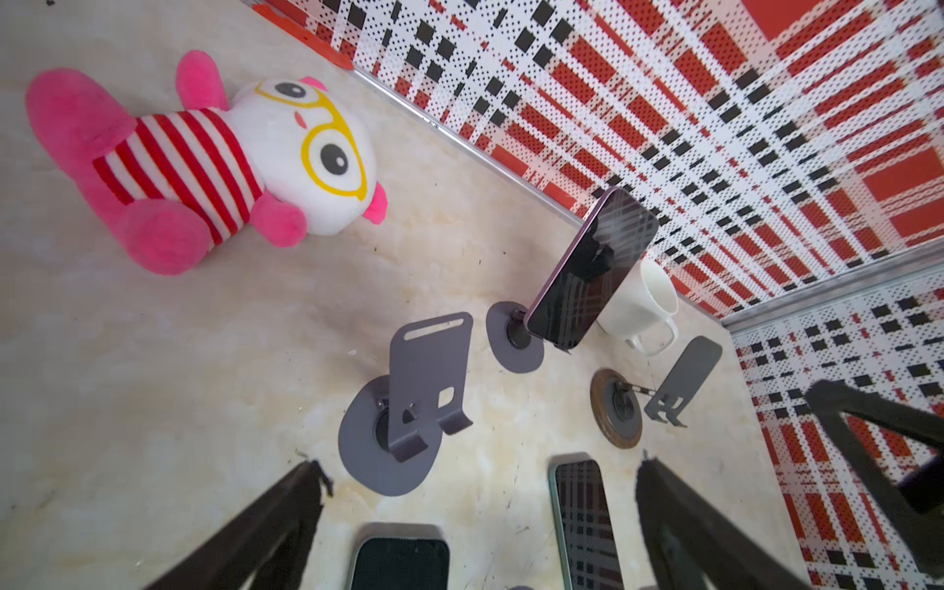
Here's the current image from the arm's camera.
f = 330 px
Operator: Would a person carrying the white mug over to the plush toy have to move it toward the right or the left side of the photo?
Robot: Left.
Operator: Does the plush toy have to move farther from or closer to the camera to get to the white mug?
Robot: Farther.
Operator: do the fingertips overshoot the slotted grey metal phone stand at (395, 423) when the gripper goes 4cm forward? Return a boolean.
Robot: False
Operator: Is the slotted grey metal phone stand at (395, 423) offset to the right relative to the end effector? Return a boolean.
Robot: False
Operator: Given the plush toy, is the white mug down or up from it in the picture?
Robot: Down.
Operator: vertically in the picture, does the slotted grey metal phone stand at (395, 423) go down or up to reach the white mug?
Robot: Up.
